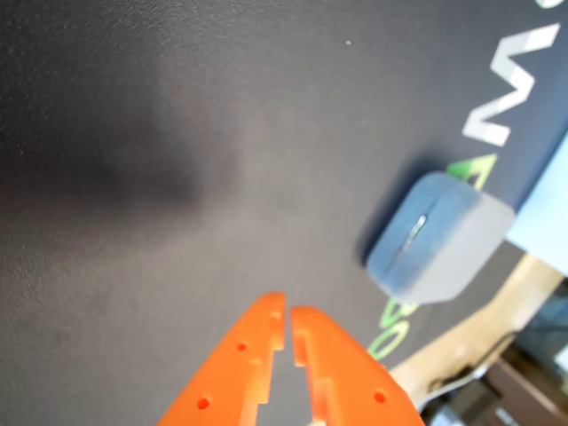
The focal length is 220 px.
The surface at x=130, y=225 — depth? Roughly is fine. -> ~0.12 m
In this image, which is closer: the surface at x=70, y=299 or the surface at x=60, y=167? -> The surface at x=60, y=167
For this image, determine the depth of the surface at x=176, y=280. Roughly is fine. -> ~0.14 m
